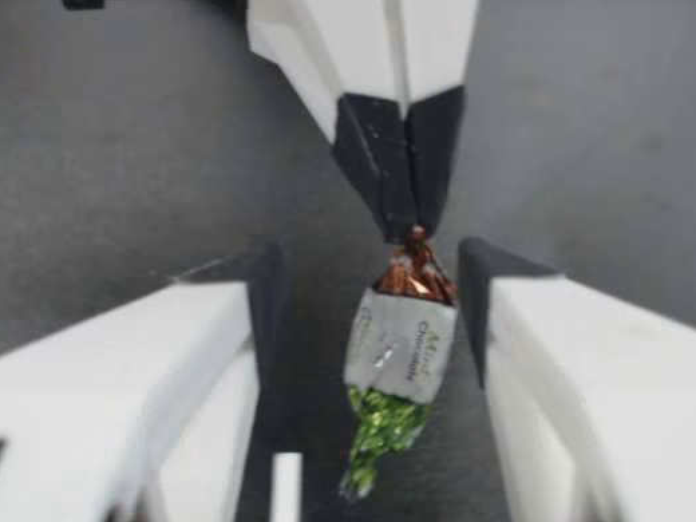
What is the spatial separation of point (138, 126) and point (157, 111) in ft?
0.048

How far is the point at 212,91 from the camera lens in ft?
1.569

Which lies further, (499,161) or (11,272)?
(499,161)

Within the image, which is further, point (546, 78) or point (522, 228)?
point (546, 78)

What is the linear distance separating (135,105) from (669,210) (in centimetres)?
29.3

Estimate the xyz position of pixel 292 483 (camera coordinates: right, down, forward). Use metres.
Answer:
(-0.023, 0.091, 0.349)

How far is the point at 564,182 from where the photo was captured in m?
0.456

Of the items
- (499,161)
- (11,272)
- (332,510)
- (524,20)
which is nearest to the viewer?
(332,510)

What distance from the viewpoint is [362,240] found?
426 millimetres

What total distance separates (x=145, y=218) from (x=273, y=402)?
0.119 metres

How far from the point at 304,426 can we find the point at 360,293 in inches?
2.87

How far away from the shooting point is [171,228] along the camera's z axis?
42.2 centimetres

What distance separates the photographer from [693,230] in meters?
0.443

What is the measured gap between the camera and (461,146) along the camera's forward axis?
46.6cm

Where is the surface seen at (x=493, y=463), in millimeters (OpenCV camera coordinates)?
(62, 86, 361)

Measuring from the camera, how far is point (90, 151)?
44.7 cm

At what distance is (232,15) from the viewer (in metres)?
0.516

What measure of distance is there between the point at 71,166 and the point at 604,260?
27.6 centimetres

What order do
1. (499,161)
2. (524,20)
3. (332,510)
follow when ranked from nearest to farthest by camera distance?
(332,510) → (499,161) → (524,20)

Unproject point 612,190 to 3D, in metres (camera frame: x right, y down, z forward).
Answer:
(0.141, -0.038, 0.455)

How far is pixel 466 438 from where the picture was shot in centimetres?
36.7

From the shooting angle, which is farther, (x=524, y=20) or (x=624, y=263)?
(x=524, y=20)

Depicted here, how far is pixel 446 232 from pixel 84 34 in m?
0.244
